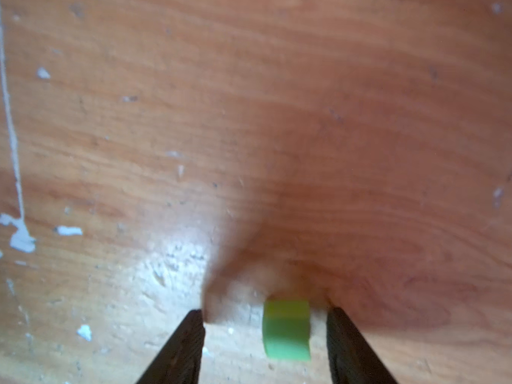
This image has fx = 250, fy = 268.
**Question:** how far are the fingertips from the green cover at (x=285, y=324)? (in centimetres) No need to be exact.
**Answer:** 1

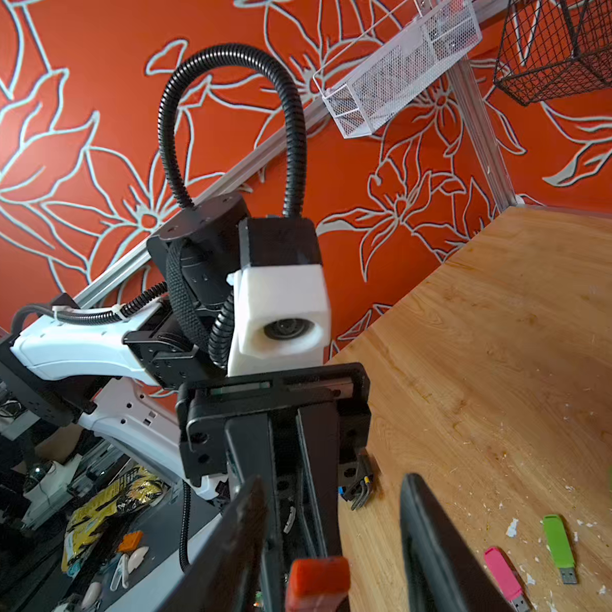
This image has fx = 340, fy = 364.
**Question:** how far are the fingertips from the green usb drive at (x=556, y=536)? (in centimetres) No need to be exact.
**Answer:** 37

